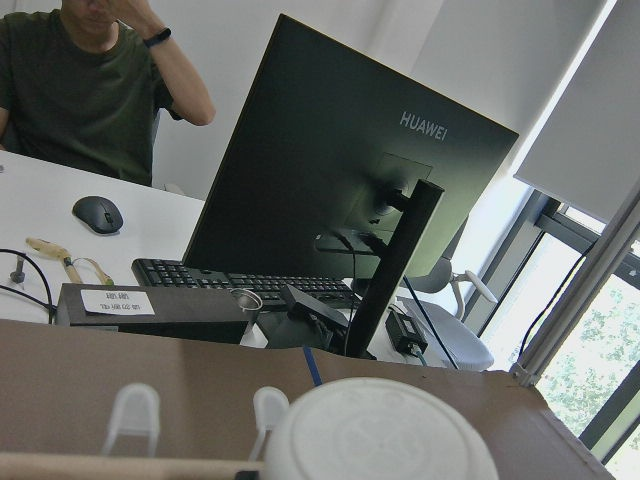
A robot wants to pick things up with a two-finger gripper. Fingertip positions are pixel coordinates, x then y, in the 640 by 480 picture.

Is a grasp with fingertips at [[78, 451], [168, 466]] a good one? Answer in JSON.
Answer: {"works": true}

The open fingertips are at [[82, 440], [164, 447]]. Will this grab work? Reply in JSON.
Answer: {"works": true}

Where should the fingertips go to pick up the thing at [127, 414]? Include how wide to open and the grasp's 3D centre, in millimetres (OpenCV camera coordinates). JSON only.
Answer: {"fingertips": [[76, 444], [174, 464]], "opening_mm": 45, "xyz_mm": [-90, 100, 214]}

